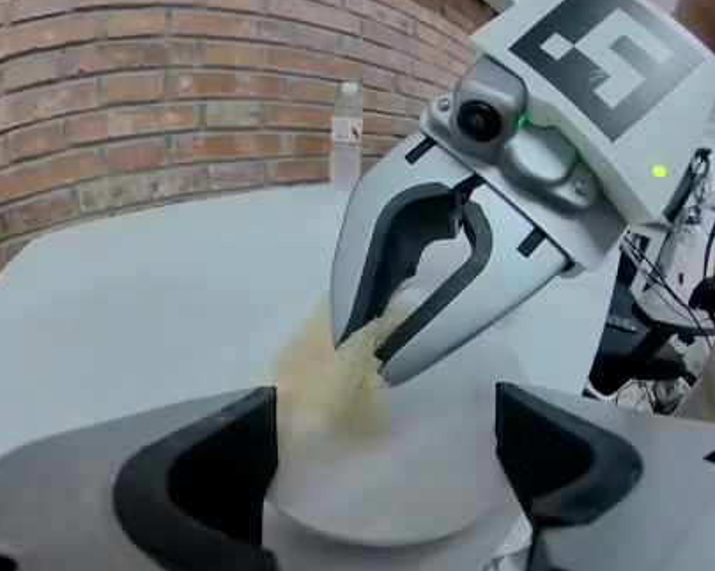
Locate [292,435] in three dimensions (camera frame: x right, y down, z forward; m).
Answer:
(-0.030, 0.068, 0.114)

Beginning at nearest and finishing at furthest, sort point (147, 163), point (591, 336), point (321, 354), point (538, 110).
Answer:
point (538, 110) → point (321, 354) → point (591, 336) → point (147, 163)

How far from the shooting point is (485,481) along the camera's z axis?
0.09 m

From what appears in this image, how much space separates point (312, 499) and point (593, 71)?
20.9 cm

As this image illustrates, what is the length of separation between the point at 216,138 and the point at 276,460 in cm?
54.9

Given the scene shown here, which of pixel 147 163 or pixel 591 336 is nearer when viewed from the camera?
pixel 591 336

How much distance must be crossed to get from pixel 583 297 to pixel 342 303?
0.24 metres

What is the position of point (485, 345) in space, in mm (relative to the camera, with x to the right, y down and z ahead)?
(83, 41, 163)

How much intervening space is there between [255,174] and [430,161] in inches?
19.95

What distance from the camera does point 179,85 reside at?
14.17 inches

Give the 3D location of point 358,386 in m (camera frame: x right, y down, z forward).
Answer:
(0.000, 0.047, 0.121)

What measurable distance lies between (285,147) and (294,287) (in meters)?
0.44

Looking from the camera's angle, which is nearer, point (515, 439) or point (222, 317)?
point (515, 439)

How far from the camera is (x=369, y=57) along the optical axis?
0.53m

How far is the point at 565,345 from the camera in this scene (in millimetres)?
157

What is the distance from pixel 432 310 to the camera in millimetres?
120

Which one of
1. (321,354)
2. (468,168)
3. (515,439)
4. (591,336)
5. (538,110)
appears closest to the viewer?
(515,439)

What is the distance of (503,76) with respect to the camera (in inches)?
3.32

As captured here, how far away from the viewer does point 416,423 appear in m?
0.12

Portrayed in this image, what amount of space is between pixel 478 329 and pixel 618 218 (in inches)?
3.49

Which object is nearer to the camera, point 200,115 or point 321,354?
point 321,354

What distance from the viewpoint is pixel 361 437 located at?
11.4 cm

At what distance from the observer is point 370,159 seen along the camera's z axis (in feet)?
2.22
